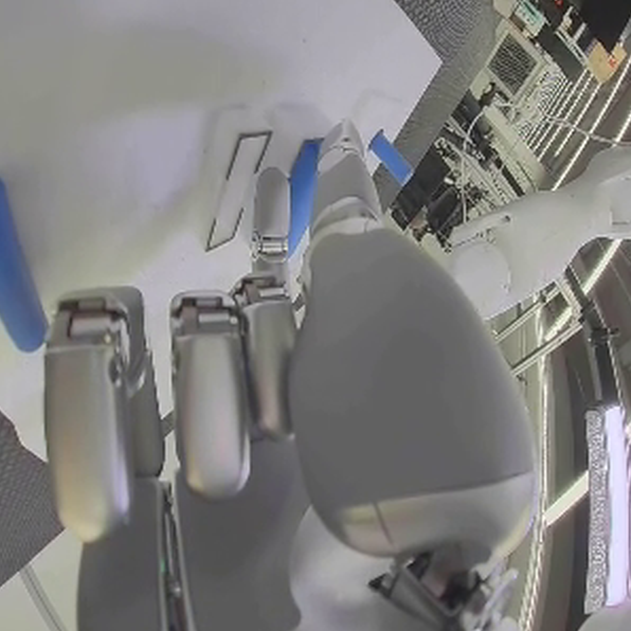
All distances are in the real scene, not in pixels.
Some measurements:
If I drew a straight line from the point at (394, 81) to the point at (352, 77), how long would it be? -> about 3.0 in
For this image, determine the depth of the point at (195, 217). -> about 4.9 in
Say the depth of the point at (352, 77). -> about 5.6 in
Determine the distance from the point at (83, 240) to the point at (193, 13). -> about 2.8 in
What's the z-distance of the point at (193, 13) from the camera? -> about 2.2 in
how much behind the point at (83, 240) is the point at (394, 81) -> about 4.4 in
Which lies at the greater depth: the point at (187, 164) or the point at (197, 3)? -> the point at (187, 164)
